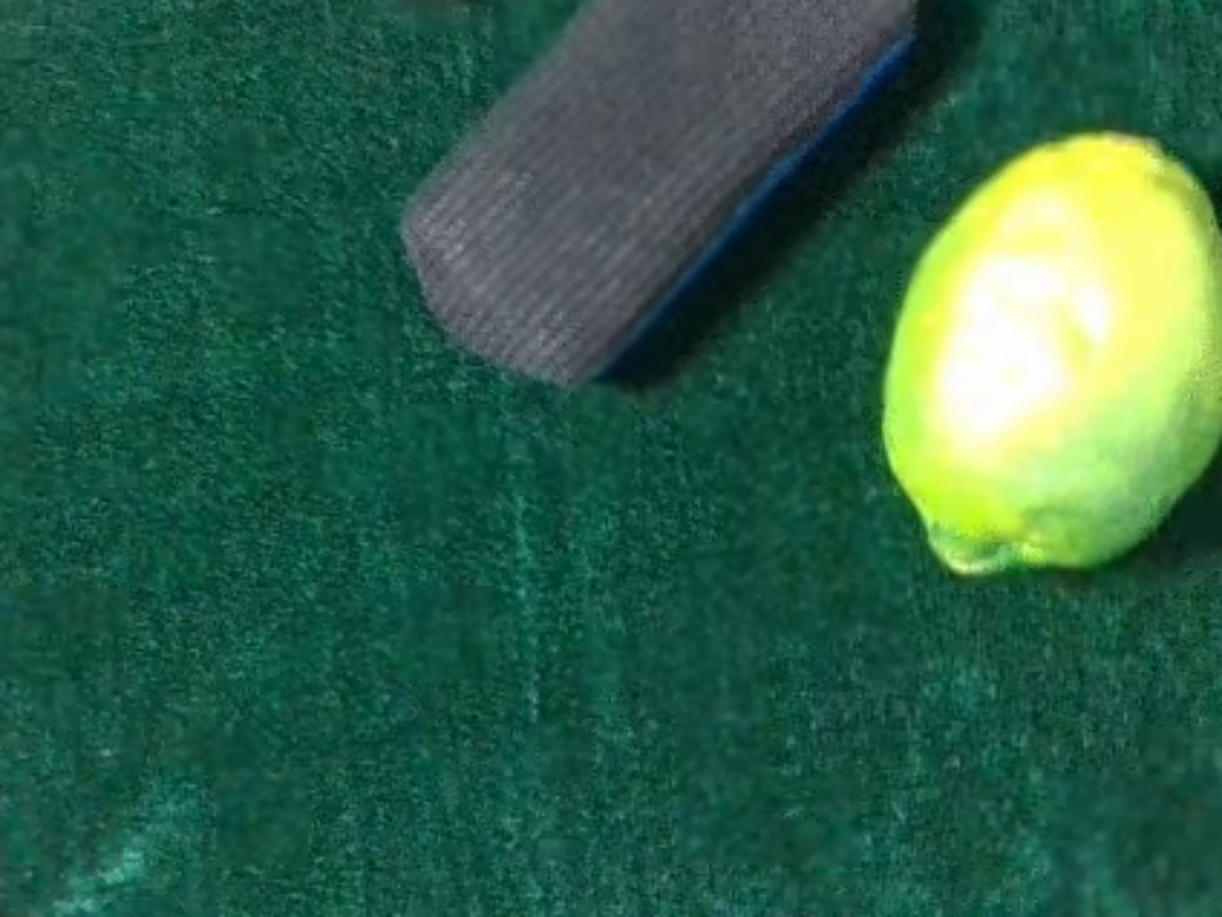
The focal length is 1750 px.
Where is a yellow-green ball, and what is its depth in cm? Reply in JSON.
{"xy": [1067, 361], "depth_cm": 31.2}
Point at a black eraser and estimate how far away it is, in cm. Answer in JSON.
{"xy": [658, 131], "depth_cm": 36.0}
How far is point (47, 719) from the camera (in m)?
0.41
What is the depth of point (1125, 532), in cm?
32.4
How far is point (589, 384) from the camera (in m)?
0.39
